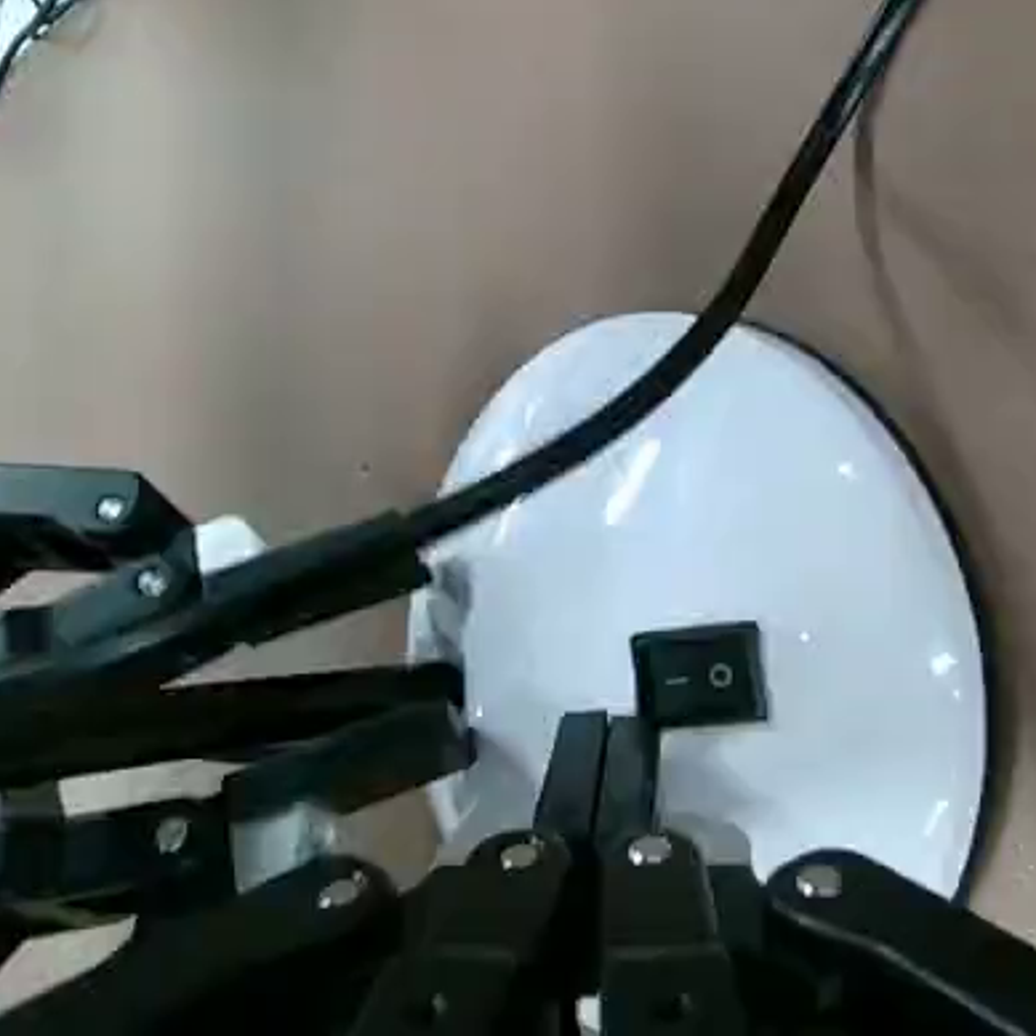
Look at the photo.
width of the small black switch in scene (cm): 1.6
